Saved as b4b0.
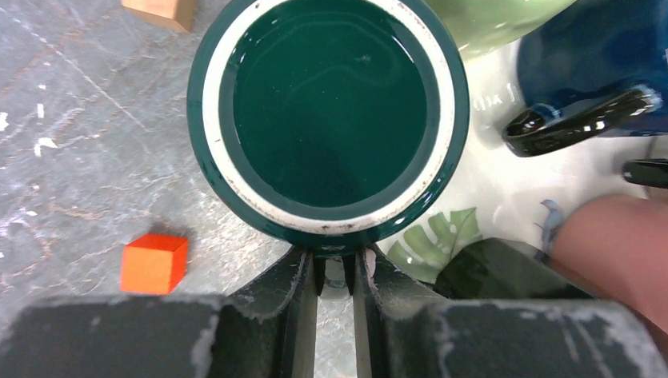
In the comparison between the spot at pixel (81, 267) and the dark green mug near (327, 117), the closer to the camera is the dark green mug near (327, 117).
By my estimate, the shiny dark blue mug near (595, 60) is 15.2 cm from the camera.
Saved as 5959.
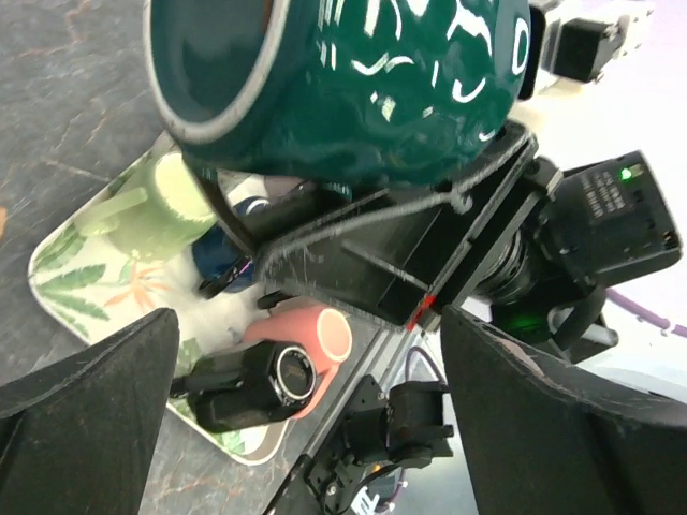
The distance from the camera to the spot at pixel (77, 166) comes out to 44.5 cm.
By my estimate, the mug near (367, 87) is 10.8 cm from the camera.
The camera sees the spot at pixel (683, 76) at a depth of 58.5 cm.
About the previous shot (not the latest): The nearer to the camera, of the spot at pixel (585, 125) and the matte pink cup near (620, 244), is the spot at pixel (585, 125).
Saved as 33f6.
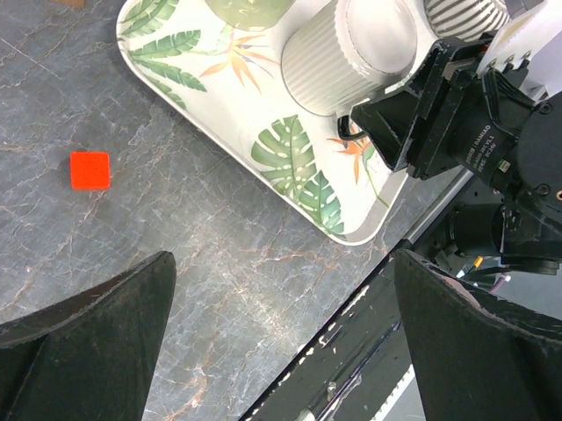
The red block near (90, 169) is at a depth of 27.1 cm.
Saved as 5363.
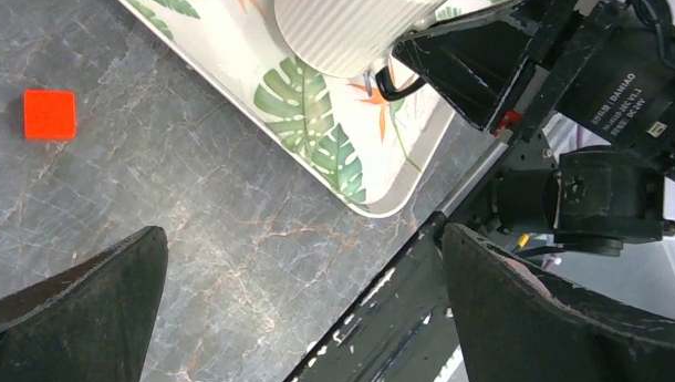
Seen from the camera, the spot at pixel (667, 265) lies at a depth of 72.8 cm.
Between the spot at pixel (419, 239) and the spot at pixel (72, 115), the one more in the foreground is the spot at pixel (72, 115).
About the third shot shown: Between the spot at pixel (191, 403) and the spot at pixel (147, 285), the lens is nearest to the spot at pixel (147, 285).
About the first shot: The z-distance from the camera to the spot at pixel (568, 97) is 17.3 cm.
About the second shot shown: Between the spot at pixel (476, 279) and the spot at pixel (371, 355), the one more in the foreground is the spot at pixel (476, 279).
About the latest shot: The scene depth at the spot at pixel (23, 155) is 26.3 cm.
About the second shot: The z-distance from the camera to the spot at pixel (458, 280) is 20.9 cm.
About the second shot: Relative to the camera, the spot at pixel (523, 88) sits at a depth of 21.3 cm.
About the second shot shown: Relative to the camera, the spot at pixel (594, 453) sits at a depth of 7.0 cm.
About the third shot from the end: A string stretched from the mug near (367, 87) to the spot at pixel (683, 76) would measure 65.0 cm.
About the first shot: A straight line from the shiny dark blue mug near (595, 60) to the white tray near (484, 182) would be 8.5 cm long.
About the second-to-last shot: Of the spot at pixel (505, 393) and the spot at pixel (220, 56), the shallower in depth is the spot at pixel (505, 393).
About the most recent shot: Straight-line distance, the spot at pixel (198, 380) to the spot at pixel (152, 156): 15.4 cm.
